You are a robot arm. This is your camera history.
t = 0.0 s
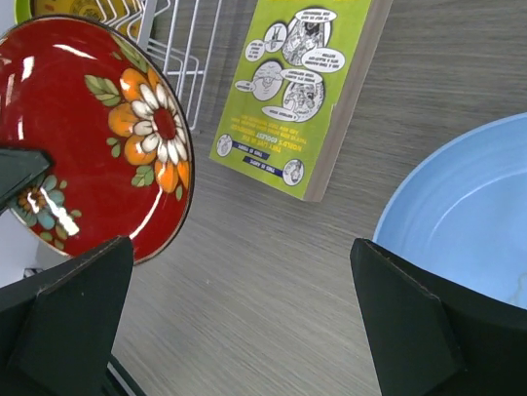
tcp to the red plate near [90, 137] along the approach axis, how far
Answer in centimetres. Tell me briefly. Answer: Around 10.6 centimeters to go.
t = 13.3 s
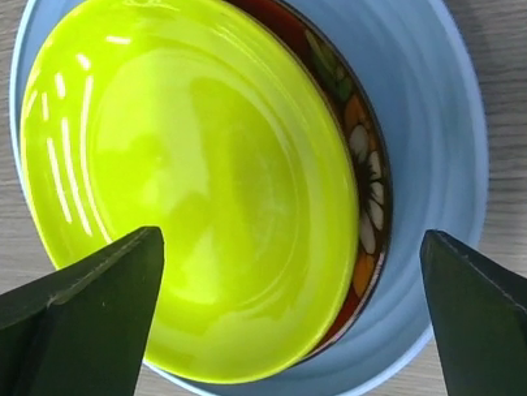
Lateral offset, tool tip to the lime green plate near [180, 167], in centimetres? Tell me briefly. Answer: About 4.0 centimeters left.
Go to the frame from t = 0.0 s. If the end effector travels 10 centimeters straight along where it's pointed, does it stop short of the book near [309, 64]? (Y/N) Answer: Y.
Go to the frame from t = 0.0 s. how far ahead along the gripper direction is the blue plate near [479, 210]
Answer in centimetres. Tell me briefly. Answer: Roughly 6.6 centimeters.
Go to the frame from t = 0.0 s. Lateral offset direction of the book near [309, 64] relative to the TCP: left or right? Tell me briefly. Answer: I'm going with right.
